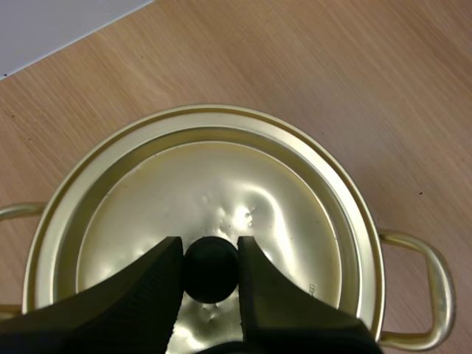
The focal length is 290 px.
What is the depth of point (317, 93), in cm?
23.8
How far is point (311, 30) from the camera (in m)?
0.249
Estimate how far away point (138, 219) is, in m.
0.144
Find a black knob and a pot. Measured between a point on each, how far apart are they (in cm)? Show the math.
Black knob: pixel (210, 261), depth ≈ 12.1 cm
Pot: pixel (192, 172), depth ≈ 14.9 cm
Difference across the image ≈ 4.0 cm
Depth difference = 14.9 - 12.1 = 2.8 cm
Straight-line distance = sqrt(difference across the image^2 + depth difference^2) = sqrt(4.0^2 + 2.8^2) = 4.9 cm
